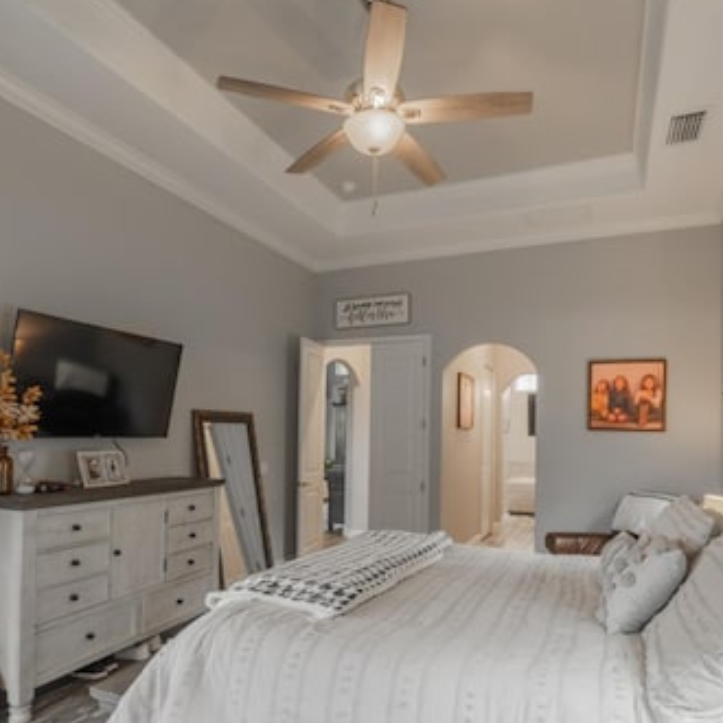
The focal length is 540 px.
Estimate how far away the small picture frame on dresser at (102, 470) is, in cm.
310.4
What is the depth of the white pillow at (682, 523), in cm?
205.8
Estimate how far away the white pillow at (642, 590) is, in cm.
162.8
